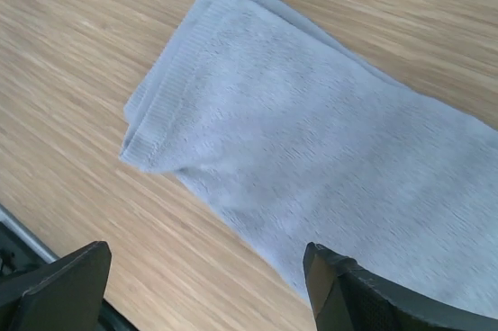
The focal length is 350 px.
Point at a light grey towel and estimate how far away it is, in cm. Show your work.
Position in the image: (306, 147)
Edges: (276, 270), (391, 78)
Size in the image = √((391 − 276)² + (270 − 78)²) = 224 px
Real size ≈ 13.2 cm
Depth = focal length × real size / size in the image = 350 × 13.2 / 224 = 20.6 cm
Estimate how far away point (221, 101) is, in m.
0.23
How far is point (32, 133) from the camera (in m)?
0.35
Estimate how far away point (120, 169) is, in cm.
30.2
